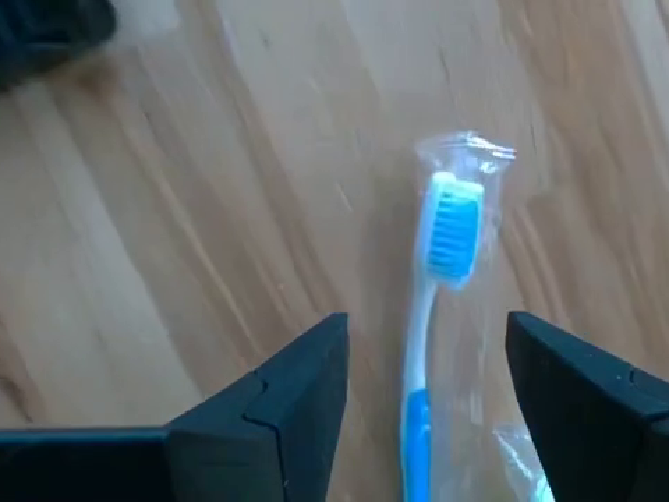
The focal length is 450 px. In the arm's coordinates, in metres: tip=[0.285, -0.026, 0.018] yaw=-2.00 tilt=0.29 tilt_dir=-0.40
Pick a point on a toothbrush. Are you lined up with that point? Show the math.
Toothbrush: pixel (446, 244)
Going straight down, the gripper lands at: (428, 304)
Error right in the picture ≈ 0.005 m
Error up in the picture ≈ 0.019 m
Picture right, in the arm's axes = (cos(yaw), sin(yaw)) = (cos(-2.00), sin(-2.00)) = (-0.416, -0.909)
Picture up, in the arm's axes = (-sin(yaw), cos(yaw)) = (0.909, -0.416)
Move = error right × picture right + error up × picture up = 0.005 × (-0.416, -0.909) + 0.019 × (0.909, -0.416) = (0.015, -0.012) m
Goal = tip + move = (0.285, -0.026) + (0.015, -0.012) = (0.300, -0.038) m
Length of the move = √(0.015² + (-0.012)²) = 0.019 m
Lined up (within 0.02 m)? 0.019 < 0.02, so yes
